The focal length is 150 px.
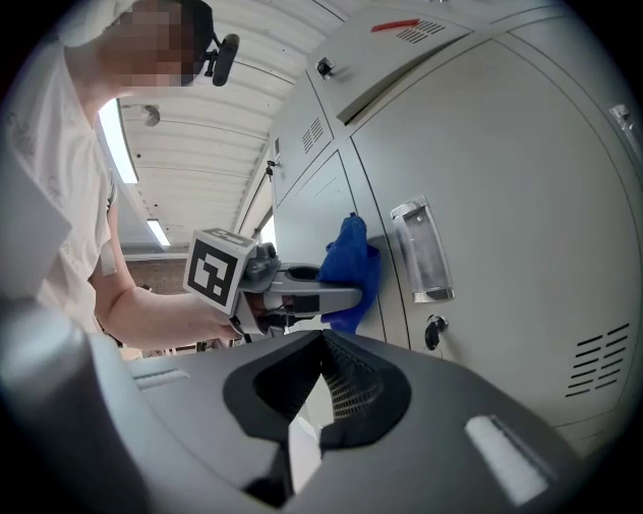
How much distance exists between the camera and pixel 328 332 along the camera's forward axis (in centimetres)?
9.9

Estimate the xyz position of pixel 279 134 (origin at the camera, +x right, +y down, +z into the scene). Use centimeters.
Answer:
(-14.7, -42.1, 43.7)

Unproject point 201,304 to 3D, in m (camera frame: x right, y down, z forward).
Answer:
(-0.143, 0.058, 0.154)

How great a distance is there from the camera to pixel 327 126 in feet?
0.80

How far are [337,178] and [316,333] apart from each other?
0.22 m

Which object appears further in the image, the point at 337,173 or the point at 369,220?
the point at 337,173

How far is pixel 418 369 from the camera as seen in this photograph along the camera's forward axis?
5.4 cm

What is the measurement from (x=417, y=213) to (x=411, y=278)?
0.223 ft

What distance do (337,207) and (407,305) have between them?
169 mm

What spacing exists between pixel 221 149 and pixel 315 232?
2.10m

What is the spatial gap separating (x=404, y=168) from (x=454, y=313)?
0.519ft

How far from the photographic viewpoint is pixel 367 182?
186 mm

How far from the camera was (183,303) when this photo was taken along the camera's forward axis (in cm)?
15.3

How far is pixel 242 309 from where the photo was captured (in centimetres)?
13.4

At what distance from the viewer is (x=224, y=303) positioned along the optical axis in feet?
0.42

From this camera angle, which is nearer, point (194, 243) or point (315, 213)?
point (194, 243)

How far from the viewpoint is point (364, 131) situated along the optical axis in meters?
0.18

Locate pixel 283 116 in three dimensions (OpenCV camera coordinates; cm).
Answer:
(-13.7, -49.8, 42.3)

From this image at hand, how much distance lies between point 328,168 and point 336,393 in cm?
29.5

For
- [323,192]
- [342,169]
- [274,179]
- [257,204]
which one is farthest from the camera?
[257,204]

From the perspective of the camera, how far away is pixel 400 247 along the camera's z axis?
157 mm

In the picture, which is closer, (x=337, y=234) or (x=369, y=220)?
(x=369, y=220)

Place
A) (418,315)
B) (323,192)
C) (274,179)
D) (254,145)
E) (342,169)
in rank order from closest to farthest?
(418,315) → (342,169) → (323,192) → (274,179) → (254,145)
